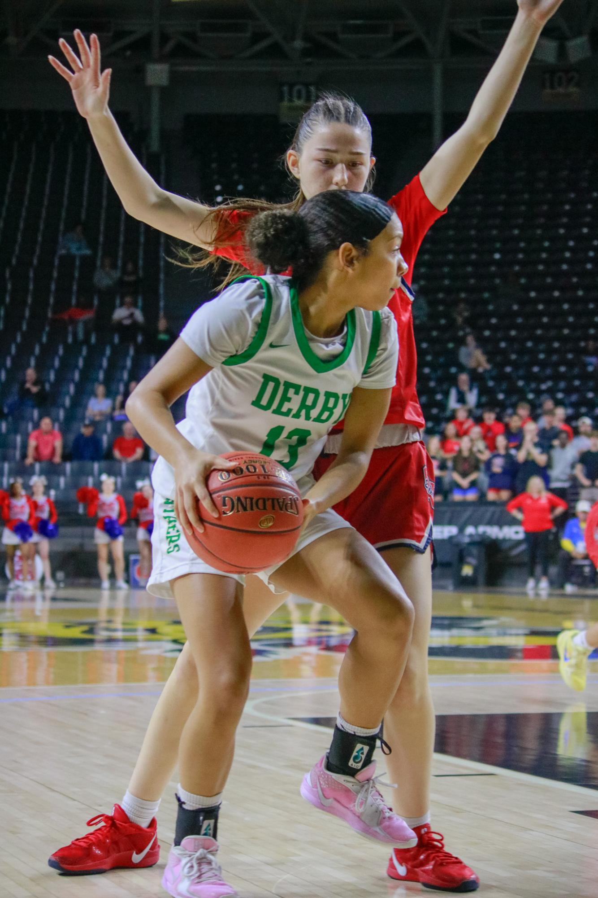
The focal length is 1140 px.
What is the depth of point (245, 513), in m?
2.42
